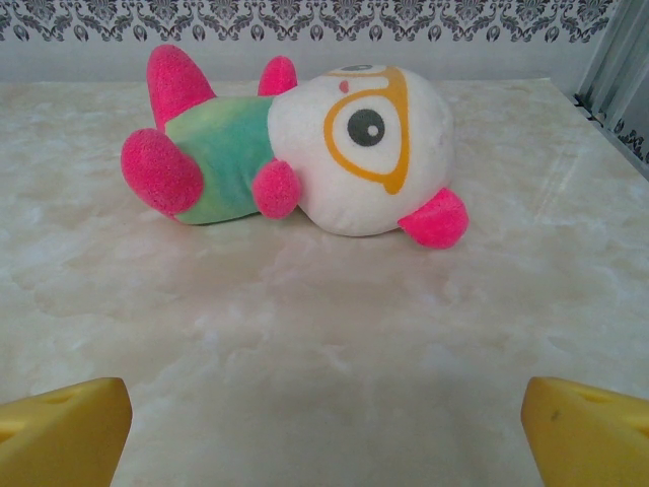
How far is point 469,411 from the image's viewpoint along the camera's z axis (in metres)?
0.175

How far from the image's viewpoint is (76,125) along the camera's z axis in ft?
1.152

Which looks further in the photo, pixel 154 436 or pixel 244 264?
pixel 244 264

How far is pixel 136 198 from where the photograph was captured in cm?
27.9

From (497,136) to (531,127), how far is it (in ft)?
0.130

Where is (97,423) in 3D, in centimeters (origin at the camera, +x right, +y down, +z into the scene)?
(-4.7, 3.6, 8.2)

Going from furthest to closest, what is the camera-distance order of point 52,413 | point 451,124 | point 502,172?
point 502,172
point 451,124
point 52,413

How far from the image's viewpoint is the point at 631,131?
0.405 m

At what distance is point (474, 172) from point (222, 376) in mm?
231

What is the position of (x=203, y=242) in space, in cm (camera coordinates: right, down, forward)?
(-7.6, -0.3, 24.9)

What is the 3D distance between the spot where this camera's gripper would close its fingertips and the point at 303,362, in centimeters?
10.1

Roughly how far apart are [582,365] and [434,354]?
2.79 inches

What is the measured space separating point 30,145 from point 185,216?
0.199 meters

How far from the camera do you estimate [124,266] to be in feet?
0.770

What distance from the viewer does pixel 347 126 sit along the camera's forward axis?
208mm

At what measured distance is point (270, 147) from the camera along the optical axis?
0.223 meters

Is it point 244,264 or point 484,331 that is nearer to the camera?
point 484,331

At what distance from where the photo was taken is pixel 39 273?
0.230 meters

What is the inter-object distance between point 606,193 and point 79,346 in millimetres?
350

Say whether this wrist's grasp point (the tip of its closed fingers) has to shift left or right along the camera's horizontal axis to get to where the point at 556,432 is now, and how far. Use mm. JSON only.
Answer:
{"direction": "right", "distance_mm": 48}

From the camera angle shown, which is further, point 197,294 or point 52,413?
point 197,294

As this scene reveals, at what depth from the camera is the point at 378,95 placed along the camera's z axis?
0.215 meters

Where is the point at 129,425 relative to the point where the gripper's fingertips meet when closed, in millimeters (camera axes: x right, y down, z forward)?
(-48, 7, 2)

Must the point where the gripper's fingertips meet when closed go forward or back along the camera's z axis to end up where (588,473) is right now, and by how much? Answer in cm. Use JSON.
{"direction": "back", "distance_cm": 2.0}

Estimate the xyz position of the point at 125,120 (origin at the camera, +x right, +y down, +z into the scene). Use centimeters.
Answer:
(-18.0, -11.5, 35.7)

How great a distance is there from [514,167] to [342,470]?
0.254 meters

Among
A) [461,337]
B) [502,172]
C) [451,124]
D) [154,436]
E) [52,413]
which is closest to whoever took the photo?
[52,413]
